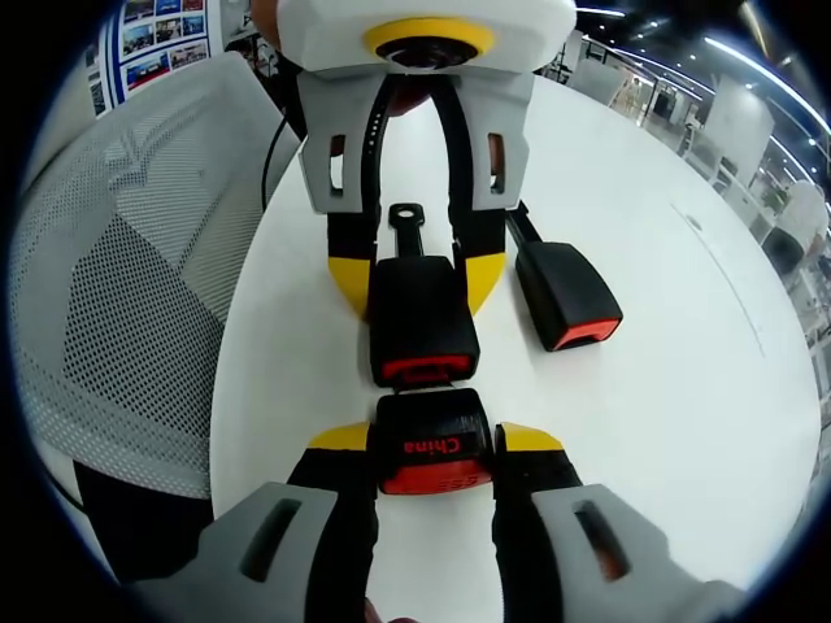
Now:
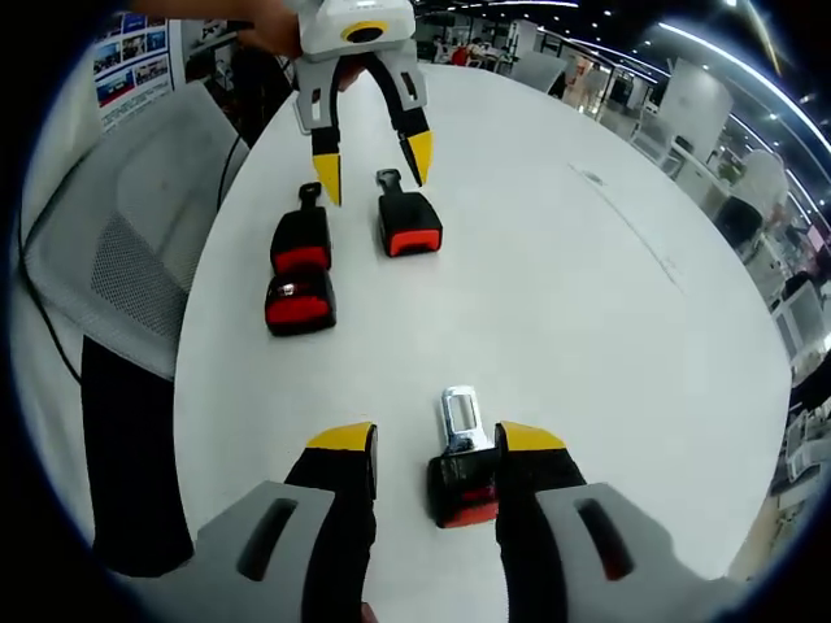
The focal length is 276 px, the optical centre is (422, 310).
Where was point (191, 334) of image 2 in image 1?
[240, 454]
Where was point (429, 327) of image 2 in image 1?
[606, 465]
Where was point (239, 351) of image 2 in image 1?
hidden
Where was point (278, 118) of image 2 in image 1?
hidden
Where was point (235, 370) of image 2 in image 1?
hidden
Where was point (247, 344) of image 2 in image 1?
hidden
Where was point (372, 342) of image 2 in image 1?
hidden
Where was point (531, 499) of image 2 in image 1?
on the gripper
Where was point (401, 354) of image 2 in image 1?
hidden
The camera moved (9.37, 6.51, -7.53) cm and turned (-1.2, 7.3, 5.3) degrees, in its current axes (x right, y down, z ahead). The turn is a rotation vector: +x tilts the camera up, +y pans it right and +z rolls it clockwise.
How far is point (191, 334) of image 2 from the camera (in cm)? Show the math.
Match in image 1: (240, 454)
Lens distortion: too large to triangulate
Depth ~ 17.4 cm
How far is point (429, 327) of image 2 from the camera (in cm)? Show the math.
Match in image 1: (606, 465)
Lens distortion: too large to triangulate
Depth ~ 20.4 cm
